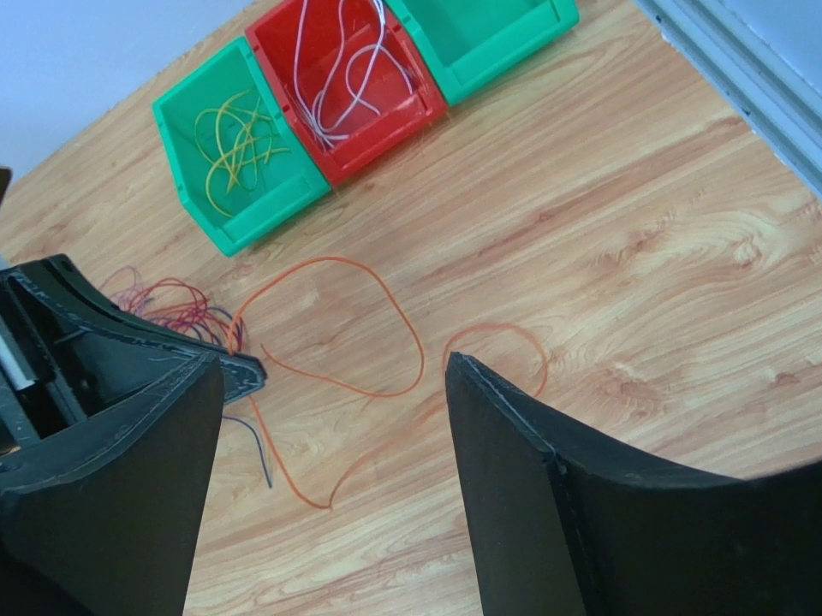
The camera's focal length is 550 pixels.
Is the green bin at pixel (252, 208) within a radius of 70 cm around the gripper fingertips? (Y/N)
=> Y
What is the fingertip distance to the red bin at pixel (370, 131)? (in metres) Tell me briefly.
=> The distance separating the red bin at pixel (370, 131) from the fingertips is 0.368 m.
